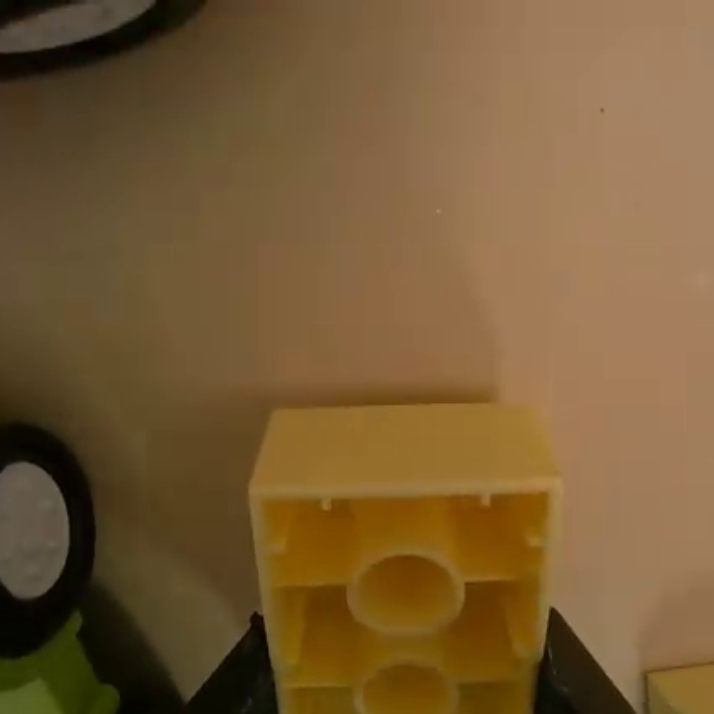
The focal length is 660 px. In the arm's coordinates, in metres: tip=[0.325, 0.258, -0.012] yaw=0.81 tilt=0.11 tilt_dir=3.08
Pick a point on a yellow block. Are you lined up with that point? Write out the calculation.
Yellow block: at (405, 446)
Spot straight below the gripper: (380, 650)
Gap right in the picture ≈ 0.004 m
Gap up in the picture ≈ 0.035 m
Picture right, in the arm's axes = (cos(yaw), sin(yaw)) = (cos(0.81), sin(0.81)) = (0.689, 0.724)
Picture up, in the arm's axes = (-sin(yaw), cos(yaw)) = (-0.724, 0.689)
Move = gap right × picture right + gap up × picture up = 0.004 × (0.689, 0.724) + 0.035 × (-0.724, 0.689) = (-0.023, 0.027) m
Target = tip + move = (0.325, 0.258) + (-0.023, 0.027) = (0.302, 0.285) m
Length of the move = √((-0.023)² + 0.027²) = 0.035 m
Lined up (within 0.02 m)? 0.035 ≥ 0.02, so no
